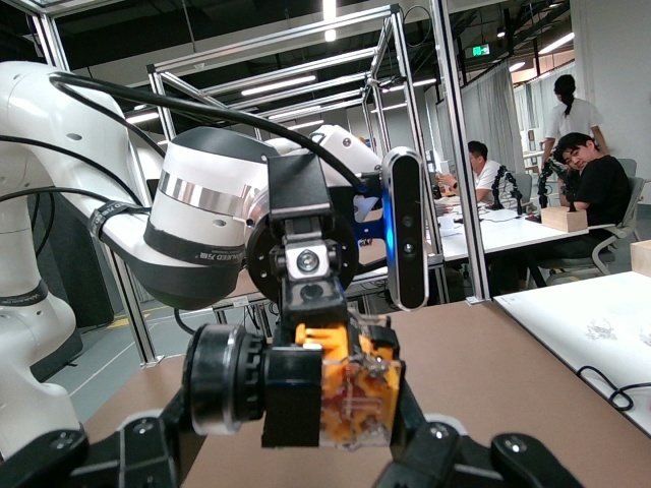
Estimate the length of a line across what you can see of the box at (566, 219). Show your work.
Actual size ≈ 23.1 cm
Opposite edges: (541, 219), (586, 219)
Size in pixels = 586 - 541 = 45 px
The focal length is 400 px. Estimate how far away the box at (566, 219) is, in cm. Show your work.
Distance = focal length * actual size / size in pixels = 400 * 23.1 / 45 = 205.3 cm
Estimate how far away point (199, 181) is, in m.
0.286
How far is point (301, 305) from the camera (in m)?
0.140
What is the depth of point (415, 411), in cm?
12.3
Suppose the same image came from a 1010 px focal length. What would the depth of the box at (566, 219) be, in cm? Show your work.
Distance = focal length * actual size / size in pixels = 1010 * 23.1 / 45 = 518.5 cm
